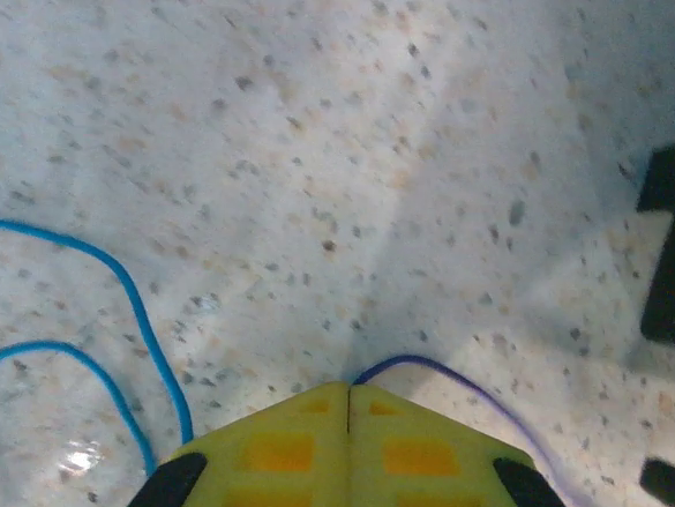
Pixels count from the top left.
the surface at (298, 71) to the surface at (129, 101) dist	3.5 centimeters
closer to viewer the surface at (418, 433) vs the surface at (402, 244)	The surface at (418, 433)
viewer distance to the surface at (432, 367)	9.6 centimeters
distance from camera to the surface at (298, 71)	9.3 centimeters
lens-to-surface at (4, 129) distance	9.0 centimeters
